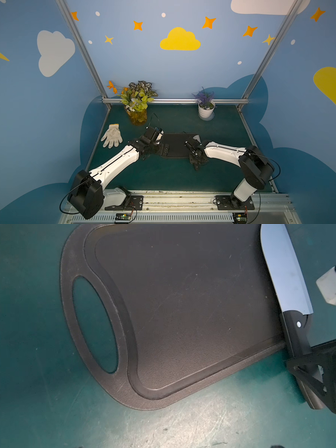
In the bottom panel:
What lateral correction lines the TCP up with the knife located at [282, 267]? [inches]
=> right by 5.6
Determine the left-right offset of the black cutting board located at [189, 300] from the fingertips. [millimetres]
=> right by 13
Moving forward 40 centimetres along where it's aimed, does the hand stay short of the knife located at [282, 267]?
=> No
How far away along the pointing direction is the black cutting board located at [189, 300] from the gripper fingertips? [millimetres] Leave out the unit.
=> 155
